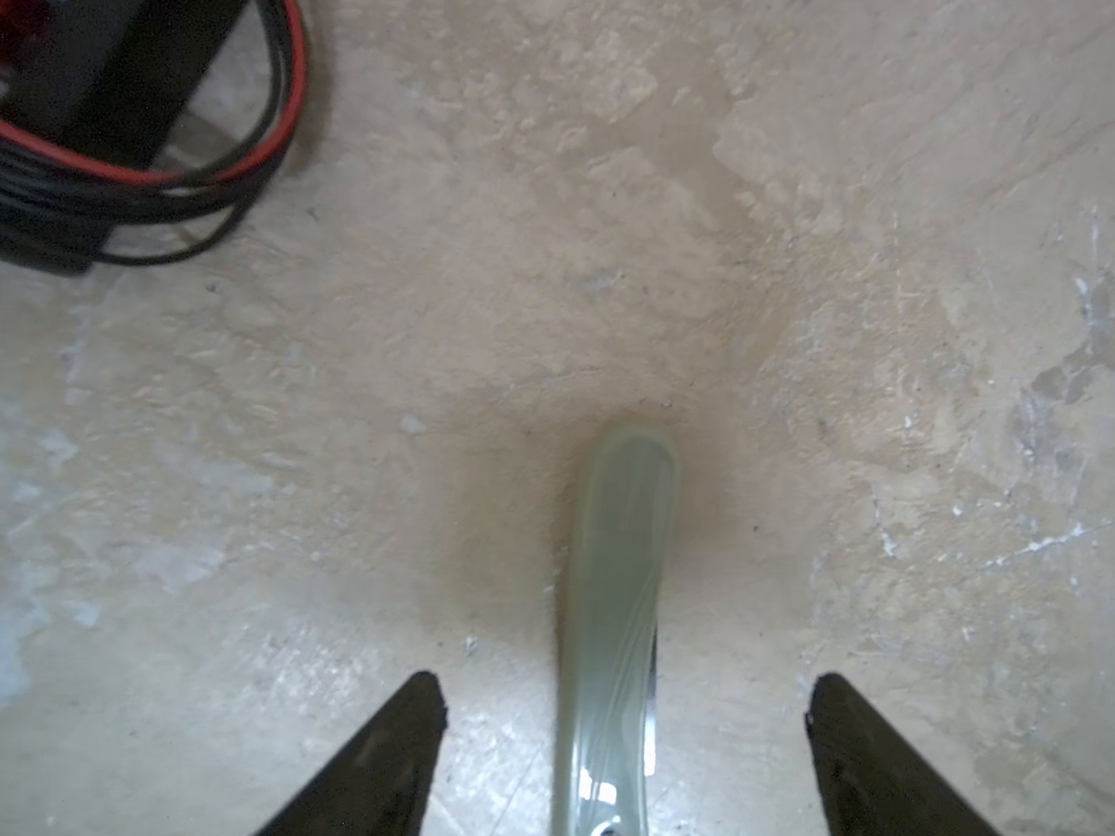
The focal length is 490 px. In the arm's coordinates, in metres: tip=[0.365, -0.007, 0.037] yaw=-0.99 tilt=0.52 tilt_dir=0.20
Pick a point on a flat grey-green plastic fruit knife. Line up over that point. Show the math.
Flat grey-green plastic fruit knife: at (617, 572)
Going straight down, the gripper lands at: (606, 651)
Offset right in the image: about 0.002 m
Offset up in the image: about 0.018 m
Image right, in the arm's axes = (cos(yaw), sin(yaw)) = (cos(-0.99), sin(-0.99)) = (0.549, -0.836)
Image up, in the arm's axes = (-sin(yaw), cos(yaw)) = (0.836, 0.549)
Move = offset right * image right + offset up * image up = 0.002 * (0.549, -0.836) + 0.018 * (0.836, 0.549) = (0.016, 0.008) m
Target = tip + move = (0.365, -0.007) + (0.016, 0.008) = (0.381, 0.001) m
Distance to move = sqrt(0.016^2 + 0.008^2) = 0.018 m
Lined up before the move (within 0.02 m)? 0.018 < 0.02, so yes
